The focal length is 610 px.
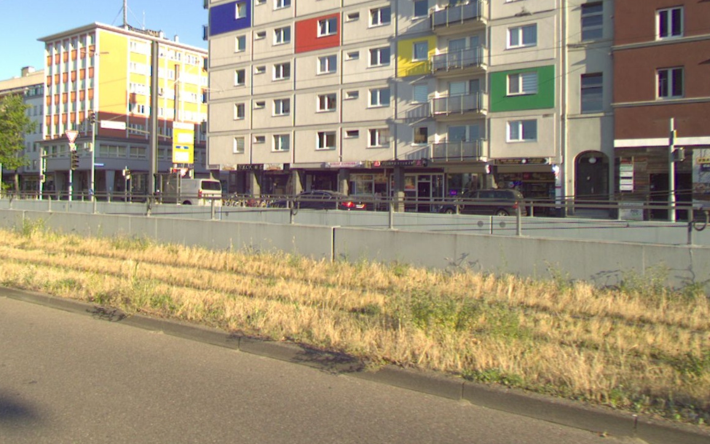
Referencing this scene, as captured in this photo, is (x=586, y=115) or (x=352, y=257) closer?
(x=352, y=257)

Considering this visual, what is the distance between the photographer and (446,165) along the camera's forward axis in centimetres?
4101

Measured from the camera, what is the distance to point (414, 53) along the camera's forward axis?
42.0 metres

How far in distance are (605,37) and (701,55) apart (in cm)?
462

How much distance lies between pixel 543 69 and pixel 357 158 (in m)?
13.5

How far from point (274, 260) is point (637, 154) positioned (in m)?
30.1

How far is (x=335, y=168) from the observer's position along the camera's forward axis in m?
45.3

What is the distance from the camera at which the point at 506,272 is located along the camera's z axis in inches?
359

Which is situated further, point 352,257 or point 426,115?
point 426,115

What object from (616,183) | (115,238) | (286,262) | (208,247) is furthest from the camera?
(616,183)

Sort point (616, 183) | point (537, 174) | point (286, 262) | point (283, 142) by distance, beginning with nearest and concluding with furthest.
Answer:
point (286, 262)
point (616, 183)
point (537, 174)
point (283, 142)

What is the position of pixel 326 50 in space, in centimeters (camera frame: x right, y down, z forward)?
(-212, -1249, 4551)

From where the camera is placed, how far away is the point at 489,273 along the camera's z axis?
919 centimetres

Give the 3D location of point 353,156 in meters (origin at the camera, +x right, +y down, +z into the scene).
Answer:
(-0.19, -4.59, 44.60)

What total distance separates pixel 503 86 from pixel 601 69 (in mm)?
5261

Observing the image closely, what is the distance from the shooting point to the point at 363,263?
9.60 meters

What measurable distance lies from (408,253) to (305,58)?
39.0 metres

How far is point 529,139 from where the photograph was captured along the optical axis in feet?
140

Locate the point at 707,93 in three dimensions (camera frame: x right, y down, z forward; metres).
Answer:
(17.52, -6.43, 33.81)

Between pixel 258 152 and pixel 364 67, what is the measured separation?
37.2 feet

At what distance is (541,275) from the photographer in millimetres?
8894

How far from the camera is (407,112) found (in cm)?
4228

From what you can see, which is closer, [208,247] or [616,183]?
[208,247]
